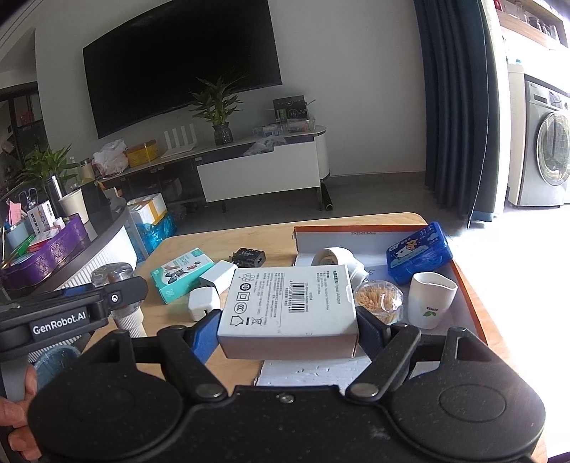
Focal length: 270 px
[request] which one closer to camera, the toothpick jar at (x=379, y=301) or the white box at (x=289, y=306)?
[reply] the white box
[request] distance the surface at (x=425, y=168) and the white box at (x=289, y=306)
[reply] 185.3 cm
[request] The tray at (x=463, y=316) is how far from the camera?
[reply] 23.6 cm
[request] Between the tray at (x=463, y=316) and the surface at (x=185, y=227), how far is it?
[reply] 156.7 cm
